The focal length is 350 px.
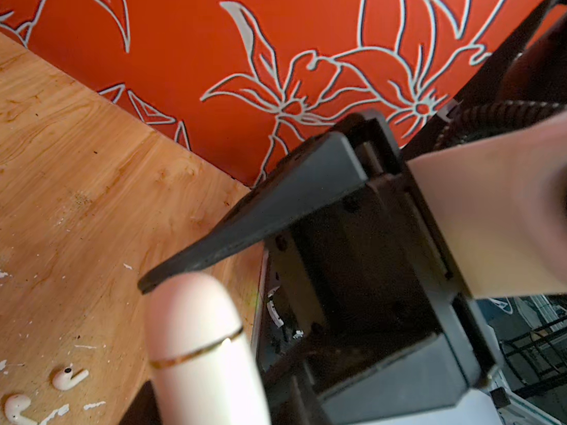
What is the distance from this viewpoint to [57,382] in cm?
28.0

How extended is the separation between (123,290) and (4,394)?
5.67 inches

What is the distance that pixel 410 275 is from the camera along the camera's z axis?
0.13 m

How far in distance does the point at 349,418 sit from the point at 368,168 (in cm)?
7.9

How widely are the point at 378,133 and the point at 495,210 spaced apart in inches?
1.79

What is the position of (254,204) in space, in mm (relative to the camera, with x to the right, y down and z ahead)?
(-10, -2, 109)

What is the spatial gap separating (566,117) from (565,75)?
3.44 inches

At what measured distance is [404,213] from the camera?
129 millimetres

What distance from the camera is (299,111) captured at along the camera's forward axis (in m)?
0.68

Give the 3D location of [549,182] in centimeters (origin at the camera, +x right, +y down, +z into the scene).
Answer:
(5.9, -0.7, 9.0)

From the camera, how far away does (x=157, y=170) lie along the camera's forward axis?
1.792 feet

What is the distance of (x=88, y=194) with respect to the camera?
0.43 m

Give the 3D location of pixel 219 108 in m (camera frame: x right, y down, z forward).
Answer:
(-0.132, -0.196, 0.675)

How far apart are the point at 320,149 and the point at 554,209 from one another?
60 mm

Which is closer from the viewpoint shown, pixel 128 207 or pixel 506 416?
pixel 128 207

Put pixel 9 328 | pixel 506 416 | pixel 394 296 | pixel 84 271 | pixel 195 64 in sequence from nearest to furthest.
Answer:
pixel 394 296
pixel 9 328
pixel 84 271
pixel 195 64
pixel 506 416

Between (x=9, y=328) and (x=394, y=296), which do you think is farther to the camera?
(x=9, y=328)

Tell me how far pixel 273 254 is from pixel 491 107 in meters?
0.11

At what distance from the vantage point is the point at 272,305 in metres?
0.50

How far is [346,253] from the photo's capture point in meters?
0.15

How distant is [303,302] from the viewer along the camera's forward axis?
164 millimetres

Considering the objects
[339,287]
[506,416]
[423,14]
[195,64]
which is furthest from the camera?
[506,416]

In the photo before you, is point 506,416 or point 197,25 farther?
point 506,416
